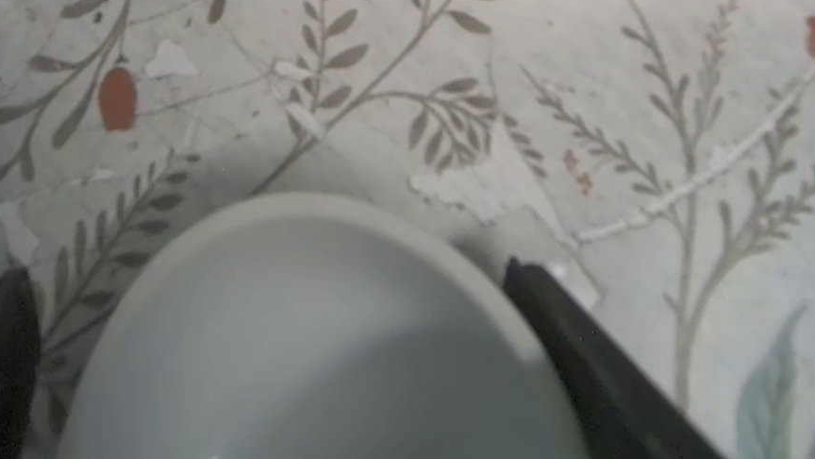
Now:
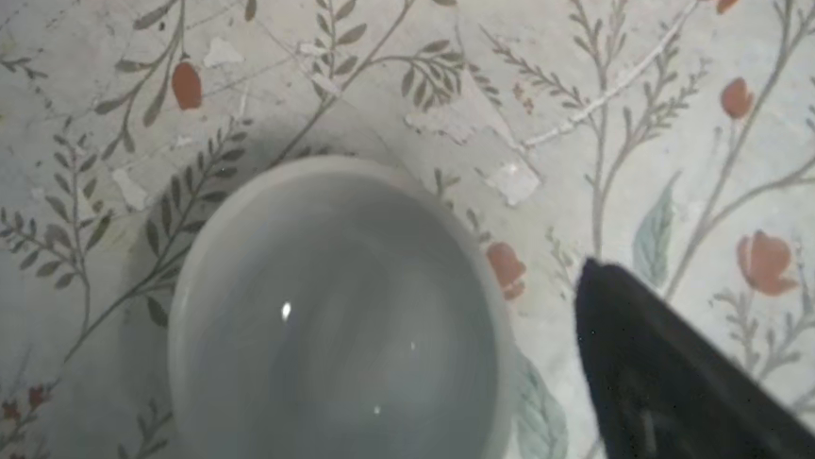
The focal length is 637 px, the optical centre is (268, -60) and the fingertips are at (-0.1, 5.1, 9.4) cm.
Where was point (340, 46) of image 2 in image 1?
[329, 70]
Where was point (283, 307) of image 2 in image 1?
out of view
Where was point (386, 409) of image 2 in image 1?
out of view
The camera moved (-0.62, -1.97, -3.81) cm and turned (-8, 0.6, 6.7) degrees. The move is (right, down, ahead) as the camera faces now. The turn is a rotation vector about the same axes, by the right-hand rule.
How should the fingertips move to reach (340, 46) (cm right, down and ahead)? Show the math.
In image 1: (329, 70)
Lens distortion: small
Without the rotation = (329, 70) rotated by (8, -0.6, -6.7) degrees = (331, -28)
Shift in y = -28 − 46 = -74 px
Pixels from centre = -28 − (-60) = 32 px
Depth = (focal length × move down − pixels from centre × move ahead) / shift = (637 × (-1.97) − 32 × (-3.81)) / (-74) = (-1254.89 − (-121.92)) / (-74) = -1132.97 / (-74) = 15.3 cm
Right of the camera = (x − centre x) × depth / focal length = (340 − 268) × 15.3 / 637 = 1.7 cm
Down from the camera = (y − centre y) × depth / focal length = (46 − (-60)) × 15.3 / 637 = 2.5 cm
Offset = (right, down, depth) − fingertips = (1.7, 2.5, 15.3) − (-0.1, 5.1, 9.4) = (1.8, -2.6, 5.9) cm
Is that point where the fingertips would close? no
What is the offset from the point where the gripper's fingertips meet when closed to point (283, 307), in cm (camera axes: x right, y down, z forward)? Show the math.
In image 1: out of view, so can't triangulate
Depth ≈ 13.5 cm
Right of the camera ≈ 0.3 cm
Down from the camera ≈ 7.3 cm
Offset = (right, down, depth) − fingertips = (0.3, 7.3, 13.5) − (-0.1, 5.1, 9.4) = (0.4, 2.2, 4.1) cm
Is that point where the fingertips would close? no
